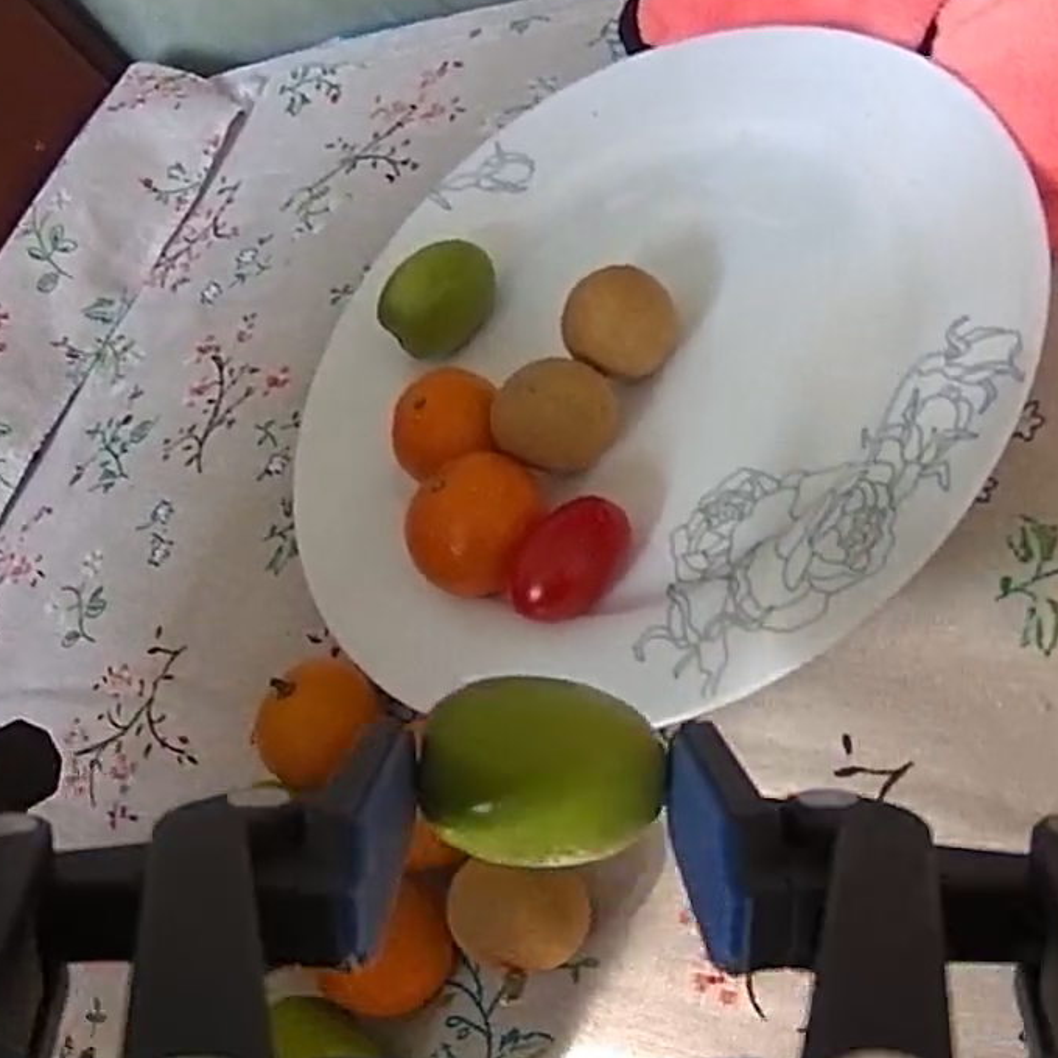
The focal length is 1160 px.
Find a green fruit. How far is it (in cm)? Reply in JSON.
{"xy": [540, 769], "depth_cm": 13.2}
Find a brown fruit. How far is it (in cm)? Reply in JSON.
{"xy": [521, 917], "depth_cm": 21.1}
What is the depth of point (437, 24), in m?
0.44
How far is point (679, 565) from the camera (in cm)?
25.2
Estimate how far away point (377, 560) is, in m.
0.29
